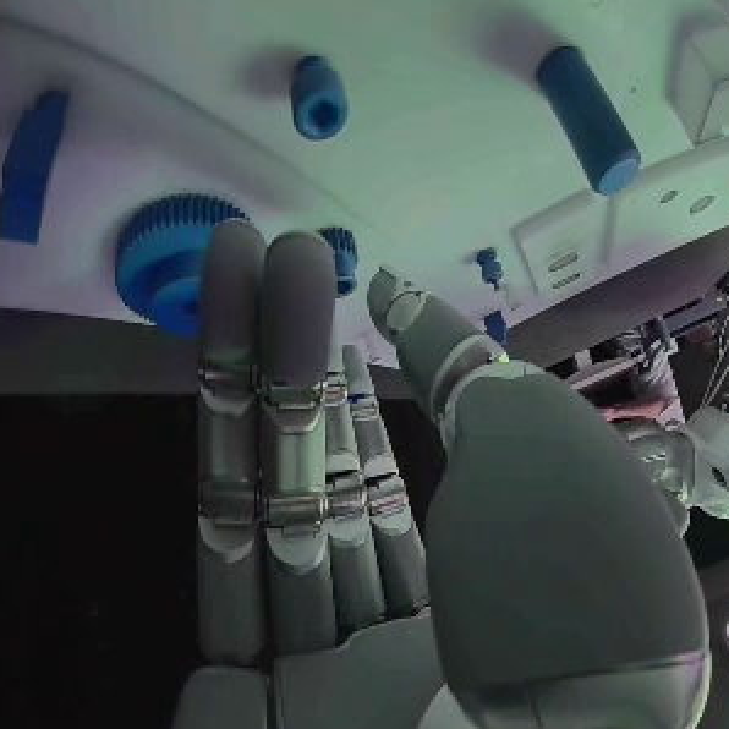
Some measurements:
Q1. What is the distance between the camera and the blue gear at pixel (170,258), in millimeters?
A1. Close to 112 millimeters.

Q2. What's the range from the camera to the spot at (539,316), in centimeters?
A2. Looks like 33.2 centimeters.

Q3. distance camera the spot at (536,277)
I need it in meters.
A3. About 0.221 meters from the camera.

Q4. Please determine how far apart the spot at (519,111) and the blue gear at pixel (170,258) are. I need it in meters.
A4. Roughly 0.130 meters in a straight line.

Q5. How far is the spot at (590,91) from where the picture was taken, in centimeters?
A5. Roughly 6.7 centimeters.

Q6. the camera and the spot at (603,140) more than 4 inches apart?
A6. no

